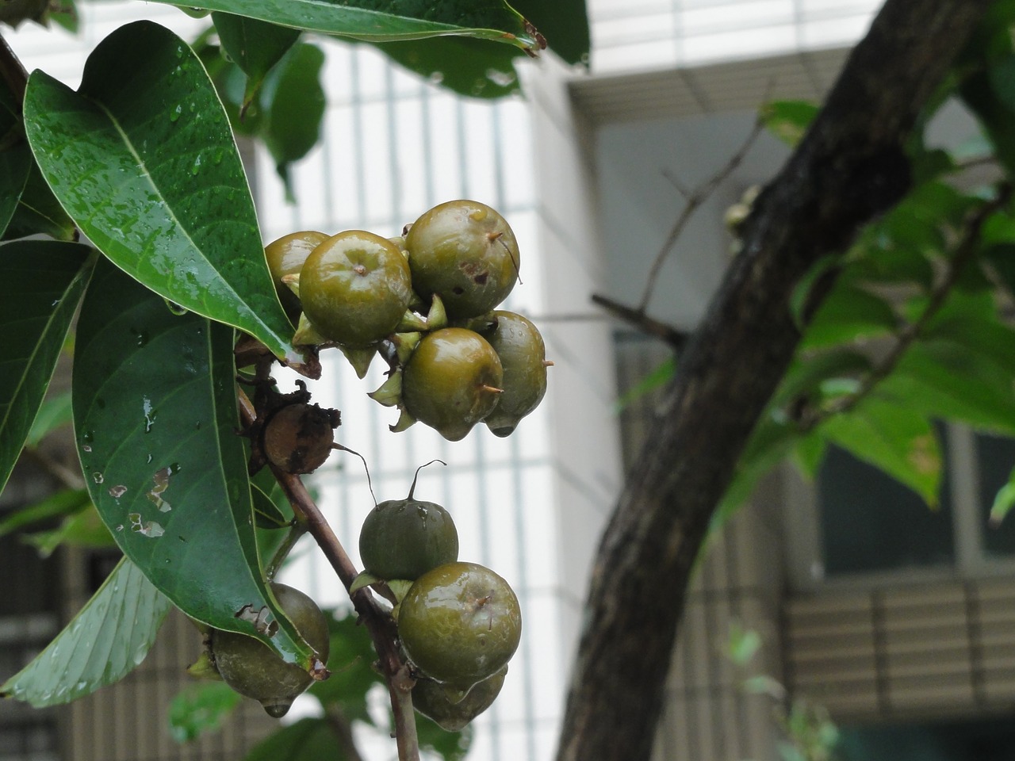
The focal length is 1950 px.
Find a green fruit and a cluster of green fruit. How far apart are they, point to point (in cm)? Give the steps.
Green fruit: at (267, 663), depth ~ 38.4 cm
Cluster of green fruit: at (424, 614), depth ~ 37.5 cm
Offset across the image ~ 3.3 cm
Depth offset = 38.4 - 37.5 = 0.9 cm
Total distance = sqrt(offset across the image**2 + depth offset**2) = sqrt(3.3**2 + 0.9**2) = 3.4 cm
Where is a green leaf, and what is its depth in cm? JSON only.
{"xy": [173, 456], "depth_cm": 37.3}
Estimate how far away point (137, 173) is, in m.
0.39
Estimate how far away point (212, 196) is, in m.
0.37
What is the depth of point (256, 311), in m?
0.35
